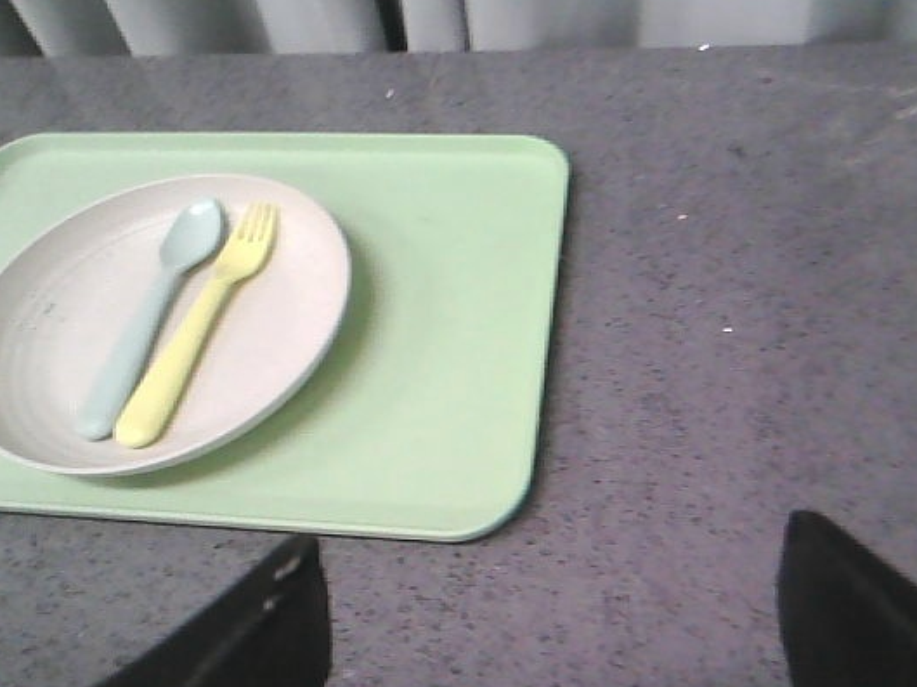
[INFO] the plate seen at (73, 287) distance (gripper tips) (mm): 449
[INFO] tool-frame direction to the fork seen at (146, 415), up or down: down
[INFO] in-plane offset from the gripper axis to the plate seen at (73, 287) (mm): 265 to the left; 62 down
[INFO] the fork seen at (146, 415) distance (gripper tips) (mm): 356
